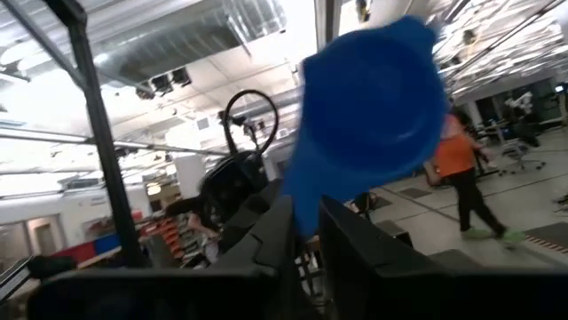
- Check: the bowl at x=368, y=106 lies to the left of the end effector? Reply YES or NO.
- NO
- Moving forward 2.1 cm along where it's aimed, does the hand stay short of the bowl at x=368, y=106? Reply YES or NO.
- YES
